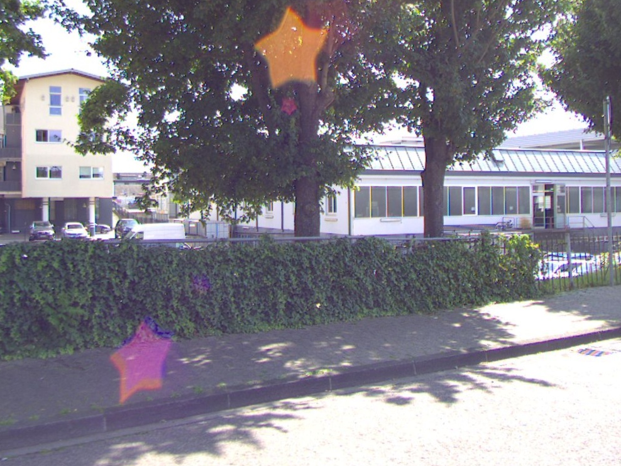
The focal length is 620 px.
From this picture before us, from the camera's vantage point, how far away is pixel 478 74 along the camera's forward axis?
9888 mm

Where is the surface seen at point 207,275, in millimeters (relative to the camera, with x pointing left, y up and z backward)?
(1177, -463, -6984)

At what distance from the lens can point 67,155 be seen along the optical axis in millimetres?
56727

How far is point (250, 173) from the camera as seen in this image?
10602 mm

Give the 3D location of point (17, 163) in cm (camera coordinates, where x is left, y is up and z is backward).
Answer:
(3101, 694, -6237)

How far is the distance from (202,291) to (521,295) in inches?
204

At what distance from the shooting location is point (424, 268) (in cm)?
897

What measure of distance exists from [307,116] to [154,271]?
10.6ft

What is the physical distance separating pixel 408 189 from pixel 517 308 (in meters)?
33.9

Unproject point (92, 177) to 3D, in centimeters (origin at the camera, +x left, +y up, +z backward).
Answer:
(2117, 515, -5798)

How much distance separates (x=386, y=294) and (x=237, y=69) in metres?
4.54

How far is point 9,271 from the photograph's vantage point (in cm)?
575

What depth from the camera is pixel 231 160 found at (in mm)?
9199

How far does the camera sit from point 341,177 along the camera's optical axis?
31.9 feet

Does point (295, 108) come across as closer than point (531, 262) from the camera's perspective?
Yes

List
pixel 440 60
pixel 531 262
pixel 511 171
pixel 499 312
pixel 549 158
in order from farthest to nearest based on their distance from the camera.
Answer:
pixel 549 158 > pixel 511 171 > pixel 531 262 > pixel 440 60 > pixel 499 312

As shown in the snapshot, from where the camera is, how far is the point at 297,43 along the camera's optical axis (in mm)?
8458

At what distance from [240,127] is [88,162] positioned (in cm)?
5380

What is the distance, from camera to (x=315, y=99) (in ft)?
28.2

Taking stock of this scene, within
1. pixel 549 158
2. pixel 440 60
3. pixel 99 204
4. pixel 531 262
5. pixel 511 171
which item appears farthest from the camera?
pixel 99 204

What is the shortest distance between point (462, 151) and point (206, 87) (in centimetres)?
438

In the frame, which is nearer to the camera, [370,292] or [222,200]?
[370,292]

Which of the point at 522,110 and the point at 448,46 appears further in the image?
the point at 522,110
